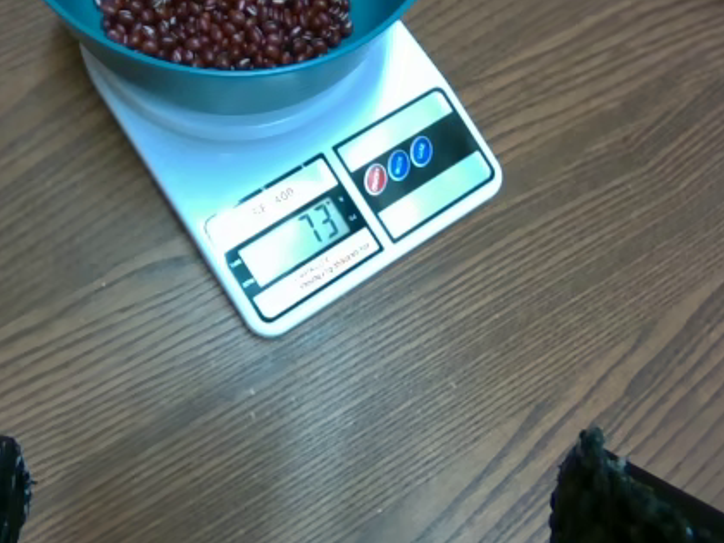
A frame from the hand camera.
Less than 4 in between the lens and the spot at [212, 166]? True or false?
false
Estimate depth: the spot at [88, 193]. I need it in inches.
about 10.4 in
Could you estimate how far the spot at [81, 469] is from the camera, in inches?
about 9.3 in
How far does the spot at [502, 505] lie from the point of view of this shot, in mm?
about 273 mm
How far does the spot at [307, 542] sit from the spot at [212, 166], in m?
about 0.177 m
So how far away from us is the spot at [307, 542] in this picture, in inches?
about 9.8 in
